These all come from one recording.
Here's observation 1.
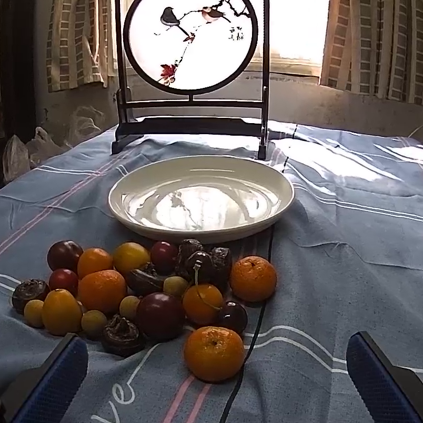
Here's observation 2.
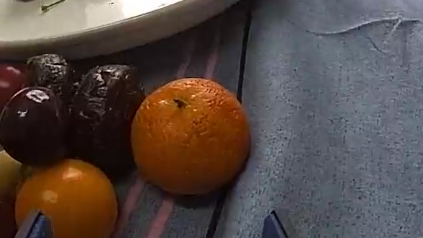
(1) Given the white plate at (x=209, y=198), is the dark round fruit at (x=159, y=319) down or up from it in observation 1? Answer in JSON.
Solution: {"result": "down"}
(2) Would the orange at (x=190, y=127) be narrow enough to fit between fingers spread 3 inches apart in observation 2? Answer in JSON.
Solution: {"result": true}
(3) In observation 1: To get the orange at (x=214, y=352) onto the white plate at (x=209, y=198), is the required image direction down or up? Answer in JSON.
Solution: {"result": "up"}
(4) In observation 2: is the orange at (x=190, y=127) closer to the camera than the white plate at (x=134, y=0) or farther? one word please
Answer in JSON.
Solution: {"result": "closer"}
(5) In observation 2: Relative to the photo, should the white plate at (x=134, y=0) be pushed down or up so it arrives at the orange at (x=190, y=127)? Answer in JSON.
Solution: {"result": "down"}
